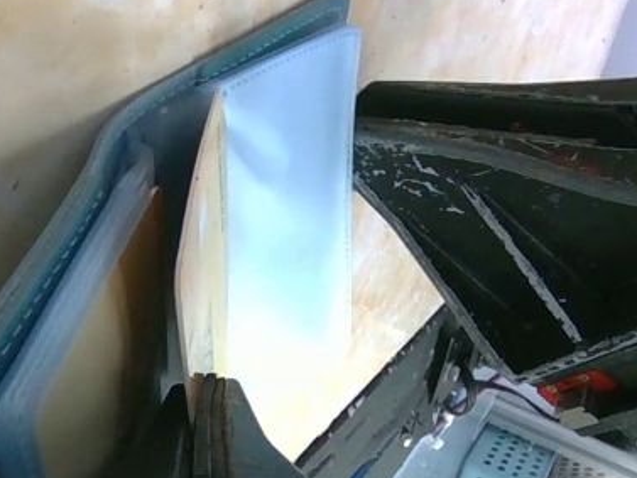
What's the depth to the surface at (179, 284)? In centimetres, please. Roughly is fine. 14cm.
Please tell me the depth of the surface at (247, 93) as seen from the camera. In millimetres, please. 150mm.
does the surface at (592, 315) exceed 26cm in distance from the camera No.
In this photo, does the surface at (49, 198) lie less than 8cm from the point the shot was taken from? No.
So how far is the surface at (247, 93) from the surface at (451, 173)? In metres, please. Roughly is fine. 0.06m.
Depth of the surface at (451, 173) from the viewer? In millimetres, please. 184mm.
